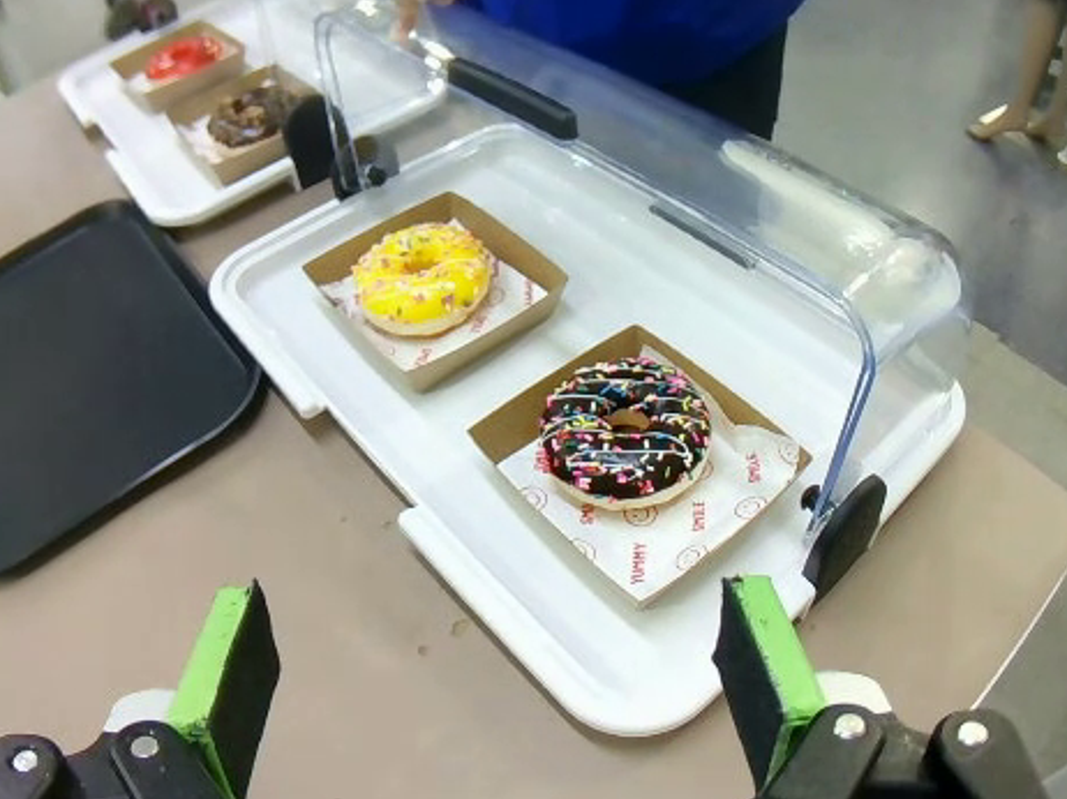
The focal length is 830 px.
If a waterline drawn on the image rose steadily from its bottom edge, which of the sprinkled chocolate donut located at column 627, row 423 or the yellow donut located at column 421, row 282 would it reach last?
the yellow donut
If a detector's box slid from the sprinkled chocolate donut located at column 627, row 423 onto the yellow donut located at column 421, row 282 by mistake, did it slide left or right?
left
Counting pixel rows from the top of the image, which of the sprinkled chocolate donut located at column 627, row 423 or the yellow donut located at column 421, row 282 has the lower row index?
the yellow donut
